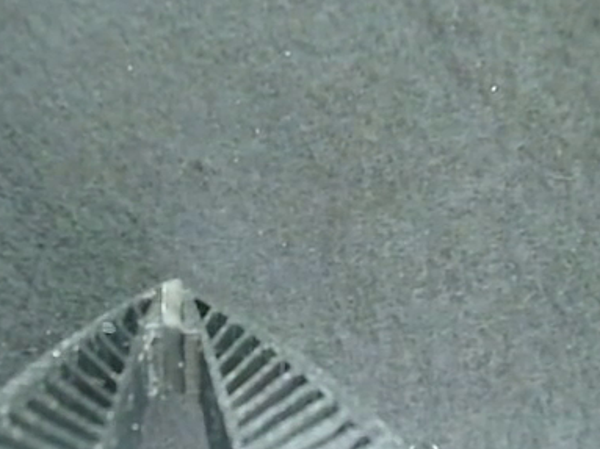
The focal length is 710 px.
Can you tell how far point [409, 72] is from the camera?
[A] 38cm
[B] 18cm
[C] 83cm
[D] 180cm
[B]
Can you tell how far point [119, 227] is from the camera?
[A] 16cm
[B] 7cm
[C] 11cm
[A]
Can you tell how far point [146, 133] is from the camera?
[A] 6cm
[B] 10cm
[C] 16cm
[C]
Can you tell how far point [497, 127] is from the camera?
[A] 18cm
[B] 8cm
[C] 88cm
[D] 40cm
[A]
